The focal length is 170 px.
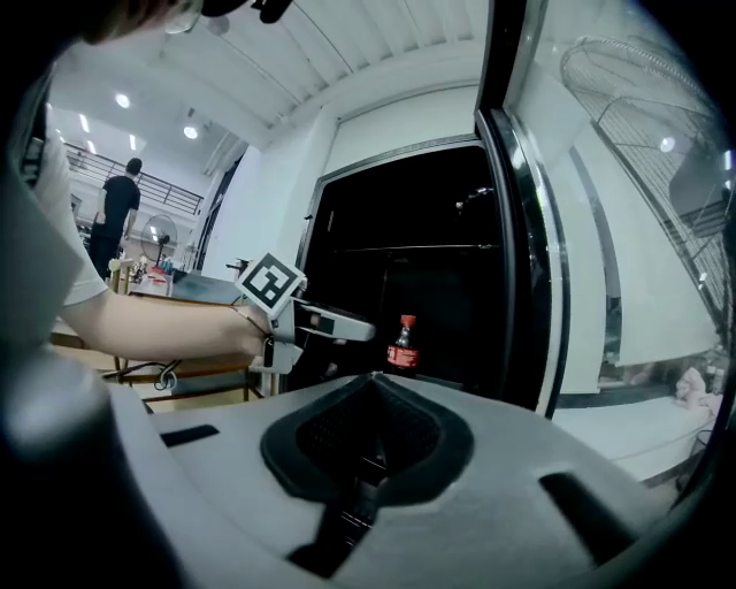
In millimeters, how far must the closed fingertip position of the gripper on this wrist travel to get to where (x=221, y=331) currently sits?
186

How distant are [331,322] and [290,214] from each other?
1.202 metres

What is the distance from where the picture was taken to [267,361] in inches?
7.84

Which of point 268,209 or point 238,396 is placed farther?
point 268,209

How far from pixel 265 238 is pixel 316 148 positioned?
3.014ft

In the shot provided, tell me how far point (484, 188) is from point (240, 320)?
0.392m

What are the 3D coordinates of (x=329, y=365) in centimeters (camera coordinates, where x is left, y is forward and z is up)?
(9.1, 38.2, -17.6)

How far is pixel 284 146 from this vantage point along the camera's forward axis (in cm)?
146.6

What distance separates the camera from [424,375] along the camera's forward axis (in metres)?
0.442

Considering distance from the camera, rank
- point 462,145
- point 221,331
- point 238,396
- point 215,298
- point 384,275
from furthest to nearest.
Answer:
1. point 238,396
2. point 215,298
3. point 384,275
4. point 462,145
5. point 221,331

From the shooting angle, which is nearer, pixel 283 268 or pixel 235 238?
pixel 283 268

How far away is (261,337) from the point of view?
20.0 centimetres

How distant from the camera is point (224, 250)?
1.719 meters

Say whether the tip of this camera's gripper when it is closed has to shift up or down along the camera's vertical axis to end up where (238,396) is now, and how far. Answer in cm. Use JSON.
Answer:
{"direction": "down", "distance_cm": 65.7}

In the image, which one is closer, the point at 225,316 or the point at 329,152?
the point at 225,316

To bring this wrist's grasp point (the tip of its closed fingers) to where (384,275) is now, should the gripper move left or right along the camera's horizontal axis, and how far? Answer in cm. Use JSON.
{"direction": "right", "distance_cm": 5.8}

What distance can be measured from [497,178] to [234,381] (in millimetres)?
1371

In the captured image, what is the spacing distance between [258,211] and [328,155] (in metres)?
0.831

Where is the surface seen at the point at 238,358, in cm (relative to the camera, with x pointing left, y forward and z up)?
(17.0, 18.7, -8.9)

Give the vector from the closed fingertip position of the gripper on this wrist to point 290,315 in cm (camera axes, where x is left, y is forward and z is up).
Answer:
(8.6, 8.9, 2.2)

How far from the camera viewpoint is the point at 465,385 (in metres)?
0.379

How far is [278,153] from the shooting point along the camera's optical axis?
1496 mm

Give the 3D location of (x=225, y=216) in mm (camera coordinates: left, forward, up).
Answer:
(2116, 2036, 1088)

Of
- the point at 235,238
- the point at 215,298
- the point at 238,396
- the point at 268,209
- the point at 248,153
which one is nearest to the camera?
the point at 215,298

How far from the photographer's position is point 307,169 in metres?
1.207

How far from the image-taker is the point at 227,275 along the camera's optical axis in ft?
4.961

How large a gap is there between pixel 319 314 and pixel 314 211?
0.811 feet
